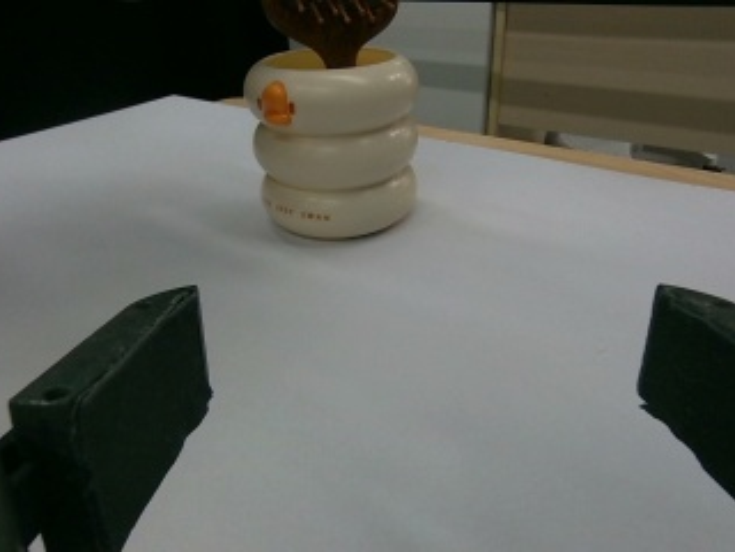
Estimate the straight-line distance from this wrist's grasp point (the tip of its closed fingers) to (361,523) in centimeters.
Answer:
8.6

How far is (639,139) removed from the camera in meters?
1.32

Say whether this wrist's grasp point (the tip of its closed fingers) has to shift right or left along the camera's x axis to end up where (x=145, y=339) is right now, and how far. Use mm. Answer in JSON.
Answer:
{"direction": "left", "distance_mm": 45}

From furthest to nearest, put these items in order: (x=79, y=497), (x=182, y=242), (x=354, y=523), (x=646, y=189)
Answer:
(x=646, y=189)
(x=182, y=242)
(x=354, y=523)
(x=79, y=497)

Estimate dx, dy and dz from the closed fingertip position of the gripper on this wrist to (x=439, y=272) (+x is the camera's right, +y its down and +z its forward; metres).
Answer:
(0.029, -0.008, 0.165)

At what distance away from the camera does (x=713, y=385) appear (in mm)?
80

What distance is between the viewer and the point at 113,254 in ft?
1.02

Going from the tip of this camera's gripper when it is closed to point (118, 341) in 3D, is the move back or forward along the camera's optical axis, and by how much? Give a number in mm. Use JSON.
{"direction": "back", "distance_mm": 39}

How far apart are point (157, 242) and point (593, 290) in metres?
0.26

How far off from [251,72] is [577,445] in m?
0.25

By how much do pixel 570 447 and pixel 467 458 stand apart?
0.124 feet

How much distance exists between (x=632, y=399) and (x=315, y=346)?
0.13 m

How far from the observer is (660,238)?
0.979 feet

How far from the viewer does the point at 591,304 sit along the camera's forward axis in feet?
0.81

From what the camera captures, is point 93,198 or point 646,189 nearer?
point 646,189

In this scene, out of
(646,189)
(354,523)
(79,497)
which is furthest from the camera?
(646,189)

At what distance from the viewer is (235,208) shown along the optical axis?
36.0cm

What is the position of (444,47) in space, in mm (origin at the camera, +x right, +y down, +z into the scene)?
(228, -674, 1461)

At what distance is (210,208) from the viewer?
14.26 inches

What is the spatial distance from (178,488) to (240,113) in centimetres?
48.7

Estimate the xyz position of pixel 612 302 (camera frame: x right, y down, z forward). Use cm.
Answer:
(12.3, 1.3, 24.7)

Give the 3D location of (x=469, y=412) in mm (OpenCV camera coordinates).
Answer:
(40, 53, 193)

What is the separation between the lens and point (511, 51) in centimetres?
138.8

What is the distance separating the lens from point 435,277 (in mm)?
273

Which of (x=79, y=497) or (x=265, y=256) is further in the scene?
(x=265, y=256)

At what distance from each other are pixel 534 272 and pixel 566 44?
1271 millimetres

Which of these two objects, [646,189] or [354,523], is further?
[646,189]
